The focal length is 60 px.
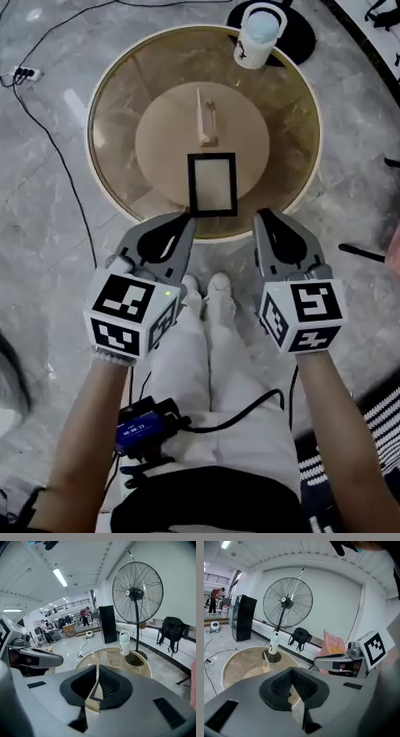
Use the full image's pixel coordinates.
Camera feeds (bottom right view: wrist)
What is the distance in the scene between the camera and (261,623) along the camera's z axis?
64.62 inches

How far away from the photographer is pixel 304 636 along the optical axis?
1326mm

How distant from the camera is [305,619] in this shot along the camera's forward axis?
142.9 cm

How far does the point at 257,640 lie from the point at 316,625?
1.658 metres

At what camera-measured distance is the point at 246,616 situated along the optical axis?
2.922 ft

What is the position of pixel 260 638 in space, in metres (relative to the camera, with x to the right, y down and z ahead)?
(-1.284, -0.018, 1.513)

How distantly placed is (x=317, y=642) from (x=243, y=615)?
1.913m

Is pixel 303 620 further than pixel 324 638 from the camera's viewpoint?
Yes

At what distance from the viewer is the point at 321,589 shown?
119.6cm

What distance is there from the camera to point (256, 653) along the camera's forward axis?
0.485m

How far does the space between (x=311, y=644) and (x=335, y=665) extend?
149.5 centimetres

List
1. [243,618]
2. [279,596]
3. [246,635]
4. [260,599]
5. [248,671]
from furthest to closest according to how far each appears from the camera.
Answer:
[260,599] → [246,635] → [243,618] → [279,596] → [248,671]

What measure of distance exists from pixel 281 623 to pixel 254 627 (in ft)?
4.806

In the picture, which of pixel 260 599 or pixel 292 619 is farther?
pixel 260 599

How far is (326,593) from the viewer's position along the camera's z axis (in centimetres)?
120.0

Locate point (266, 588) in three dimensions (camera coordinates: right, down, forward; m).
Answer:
(-1.152, -1.779, 1.379)

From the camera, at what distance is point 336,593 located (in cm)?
115.3
